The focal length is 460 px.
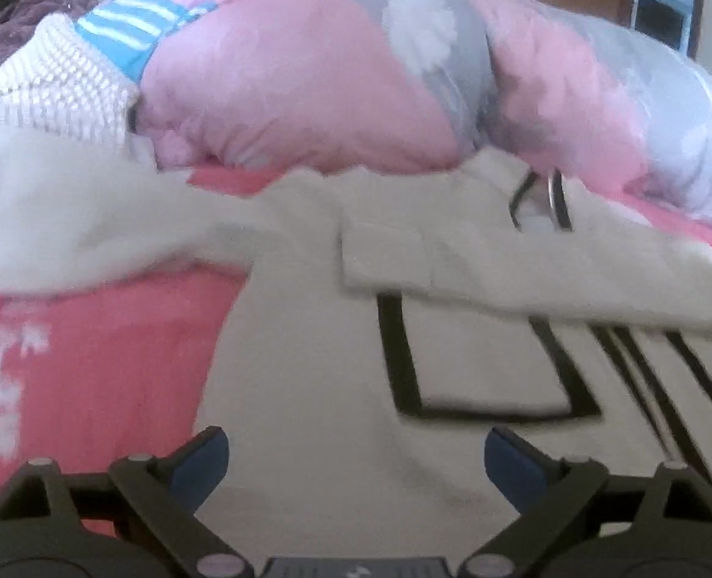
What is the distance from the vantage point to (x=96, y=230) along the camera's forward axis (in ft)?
1.087

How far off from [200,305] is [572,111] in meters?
0.517

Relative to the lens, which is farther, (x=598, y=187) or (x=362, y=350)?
(x=598, y=187)

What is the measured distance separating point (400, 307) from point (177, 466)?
8.86 inches

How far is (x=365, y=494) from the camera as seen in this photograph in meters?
0.180

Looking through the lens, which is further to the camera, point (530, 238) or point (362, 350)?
point (530, 238)

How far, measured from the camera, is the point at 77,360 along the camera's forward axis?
0.231 m

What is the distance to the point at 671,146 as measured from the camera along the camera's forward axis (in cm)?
52.3

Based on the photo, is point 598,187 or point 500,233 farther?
point 598,187

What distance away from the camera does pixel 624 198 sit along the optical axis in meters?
0.622

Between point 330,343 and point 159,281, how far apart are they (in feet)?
0.475

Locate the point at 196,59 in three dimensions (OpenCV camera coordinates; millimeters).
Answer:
(-175, -258, 442)

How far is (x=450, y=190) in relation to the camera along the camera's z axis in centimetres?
48.8

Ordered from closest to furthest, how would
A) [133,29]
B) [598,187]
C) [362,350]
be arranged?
[362,350] → [133,29] → [598,187]

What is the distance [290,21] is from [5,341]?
0.445 metres

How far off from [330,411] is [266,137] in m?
0.372

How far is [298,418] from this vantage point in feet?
0.702

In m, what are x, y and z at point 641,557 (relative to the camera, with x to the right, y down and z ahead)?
(0.045, 0.041, 0.052)

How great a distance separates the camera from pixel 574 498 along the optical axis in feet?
0.247

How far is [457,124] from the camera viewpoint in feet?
1.849

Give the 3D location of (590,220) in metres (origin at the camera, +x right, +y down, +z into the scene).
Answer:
(0.278, -0.086, 0.492)

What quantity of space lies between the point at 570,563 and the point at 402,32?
57.4 centimetres

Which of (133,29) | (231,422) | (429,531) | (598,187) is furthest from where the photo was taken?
(598,187)
